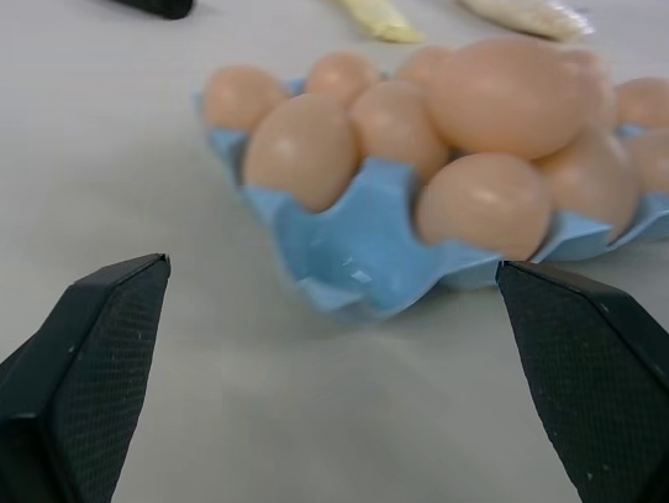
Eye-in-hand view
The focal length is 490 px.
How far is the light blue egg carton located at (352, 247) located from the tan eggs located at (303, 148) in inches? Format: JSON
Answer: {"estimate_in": 1.5}
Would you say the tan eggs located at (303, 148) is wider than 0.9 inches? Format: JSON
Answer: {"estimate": true}
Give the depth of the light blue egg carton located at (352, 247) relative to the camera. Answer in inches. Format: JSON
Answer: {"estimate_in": 6.4}
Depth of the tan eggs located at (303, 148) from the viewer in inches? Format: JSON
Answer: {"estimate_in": 6.7}
